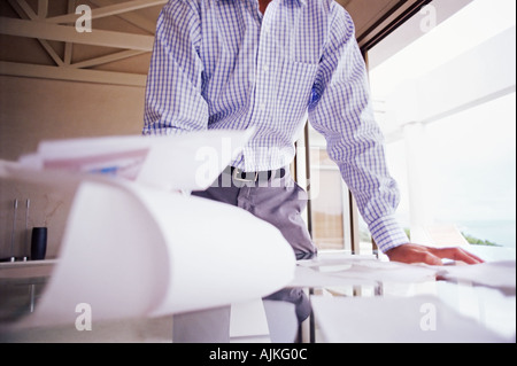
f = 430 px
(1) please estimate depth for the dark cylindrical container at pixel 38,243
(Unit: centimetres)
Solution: 250 cm
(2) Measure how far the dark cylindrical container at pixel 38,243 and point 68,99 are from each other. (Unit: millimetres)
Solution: 951 mm
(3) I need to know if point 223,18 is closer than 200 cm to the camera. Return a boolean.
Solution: true
